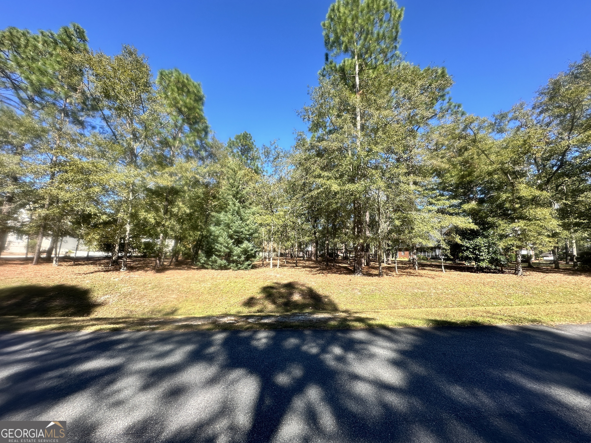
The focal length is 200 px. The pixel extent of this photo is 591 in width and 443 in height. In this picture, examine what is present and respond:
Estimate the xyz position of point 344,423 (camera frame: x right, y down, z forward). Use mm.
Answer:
(554, 2286, 2219)

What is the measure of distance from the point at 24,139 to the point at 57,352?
2072 centimetres

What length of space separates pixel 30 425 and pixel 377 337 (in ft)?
17.6

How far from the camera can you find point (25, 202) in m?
14.8

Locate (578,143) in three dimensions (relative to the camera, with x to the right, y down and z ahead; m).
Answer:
(18.89, -5.19, 13.07)

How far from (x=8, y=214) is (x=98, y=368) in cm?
2207

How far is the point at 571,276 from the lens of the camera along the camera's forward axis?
513 inches

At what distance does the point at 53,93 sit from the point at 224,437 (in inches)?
1086

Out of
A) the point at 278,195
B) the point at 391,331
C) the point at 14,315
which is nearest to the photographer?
the point at 391,331

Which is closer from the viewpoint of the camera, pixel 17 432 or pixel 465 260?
pixel 17 432

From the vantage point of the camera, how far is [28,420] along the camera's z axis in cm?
231

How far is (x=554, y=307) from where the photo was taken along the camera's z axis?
6.78 meters

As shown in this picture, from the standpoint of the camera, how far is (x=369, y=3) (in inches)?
553

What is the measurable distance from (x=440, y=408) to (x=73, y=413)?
4.47 metres

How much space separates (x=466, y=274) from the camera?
46.6 ft

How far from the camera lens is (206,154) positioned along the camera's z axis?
79.0 feet

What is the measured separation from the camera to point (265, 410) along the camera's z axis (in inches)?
94.0

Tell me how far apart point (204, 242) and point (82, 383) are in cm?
1754

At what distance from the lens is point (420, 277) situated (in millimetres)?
12547

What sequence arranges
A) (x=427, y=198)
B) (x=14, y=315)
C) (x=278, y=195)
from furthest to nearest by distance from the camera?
(x=278, y=195) → (x=427, y=198) → (x=14, y=315)

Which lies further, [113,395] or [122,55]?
[122,55]

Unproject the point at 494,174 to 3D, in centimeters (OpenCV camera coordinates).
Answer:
(1552, -370, 1531)

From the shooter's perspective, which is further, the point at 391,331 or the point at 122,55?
the point at 122,55
